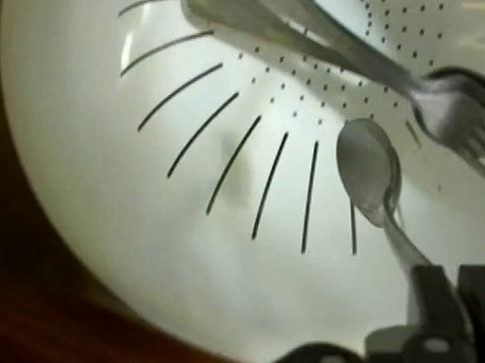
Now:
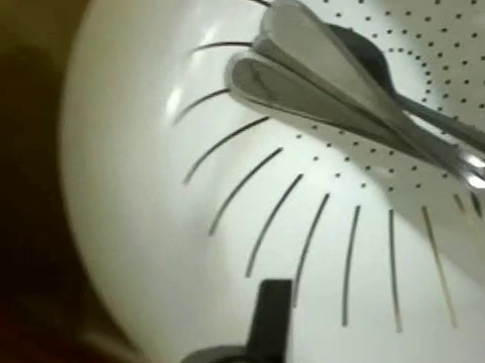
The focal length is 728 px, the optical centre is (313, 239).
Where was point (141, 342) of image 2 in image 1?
[107, 272]
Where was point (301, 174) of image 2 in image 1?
[259, 116]
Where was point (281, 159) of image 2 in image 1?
[238, 103]
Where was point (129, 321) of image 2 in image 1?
[93, 254]
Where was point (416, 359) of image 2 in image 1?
[373, 274]
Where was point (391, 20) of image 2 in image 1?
out of view
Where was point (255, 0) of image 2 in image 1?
out of view
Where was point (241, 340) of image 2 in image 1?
on the gripper
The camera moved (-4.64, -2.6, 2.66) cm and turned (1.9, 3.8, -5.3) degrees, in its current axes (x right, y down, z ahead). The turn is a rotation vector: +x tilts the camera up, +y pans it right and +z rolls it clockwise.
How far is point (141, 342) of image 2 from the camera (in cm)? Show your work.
In image 1: (107, 272)
Lens distortion: small
Without the rotation = (107, 272) rotated by (-1.9, -3.8, 5.3) degrees = (50, 275)
Disparity in x = 50 - 141 = -91 px
Pixels from centre = 50 - 313 = -263 px
Depth = (focal length * move right - pixels from centre * move ahead) / disparity = (728 * (-4.64) - (-263) * 2.66) / (-91) = (-3377.92 - (-699.58)) / (-91) = -2678.34 / (-91) = 29.4 cm
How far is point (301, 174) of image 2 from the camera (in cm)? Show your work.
In image 1: (259, 116)
Lens distortion: small
Without the rotation = (259, 116) rotated by (-1.9, -3.8, 5.3) degrees = (221, 133)
Disparity in x = 221 - 301 = -80 px
Pixels from centre = 221 - 313 = -92 px
Depth = (focal length * move right - pixels from centre * move ahead) / disparity = (728 * (-4.64) - (-92) * 2.66) / (-80) = (-3377.92 - (-244.72)) / (-80) = -3133.2 / (-80) = 39.2 cm
